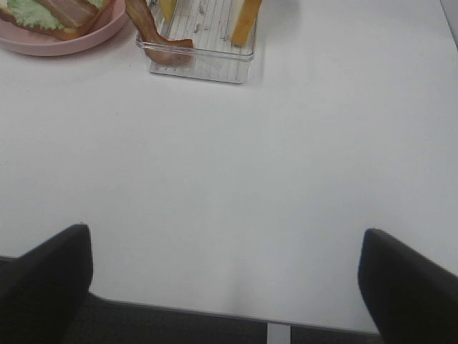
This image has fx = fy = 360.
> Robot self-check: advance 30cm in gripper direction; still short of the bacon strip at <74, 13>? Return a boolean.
true
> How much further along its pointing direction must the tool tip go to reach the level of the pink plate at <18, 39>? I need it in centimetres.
Approximately 36.5cm.
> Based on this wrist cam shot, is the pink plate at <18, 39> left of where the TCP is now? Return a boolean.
true
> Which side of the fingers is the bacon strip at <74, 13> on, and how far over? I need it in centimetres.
From here, 17.9cm to the left.
